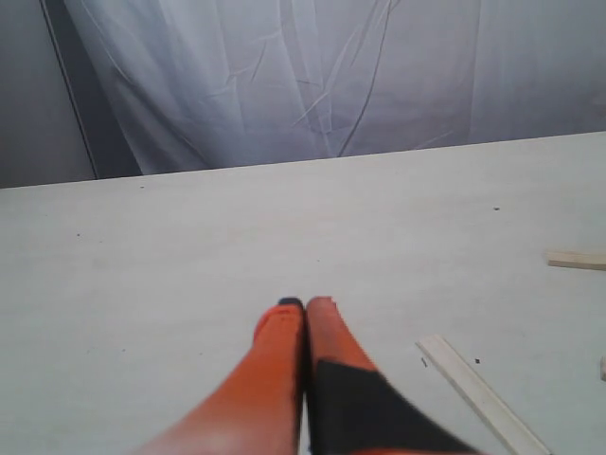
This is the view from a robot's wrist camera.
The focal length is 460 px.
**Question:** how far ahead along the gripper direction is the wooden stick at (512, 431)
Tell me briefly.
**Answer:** 0.13m more.

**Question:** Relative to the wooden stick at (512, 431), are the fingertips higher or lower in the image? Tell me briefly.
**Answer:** The fingertips are higher in the image.

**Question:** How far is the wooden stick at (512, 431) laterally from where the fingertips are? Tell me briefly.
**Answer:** Roughly 0.13m to the right for the wooden stick at (512, 431).

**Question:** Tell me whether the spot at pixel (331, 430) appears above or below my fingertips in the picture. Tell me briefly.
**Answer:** The spot at pixel (331, 430) appears below the fingertips in the picture.

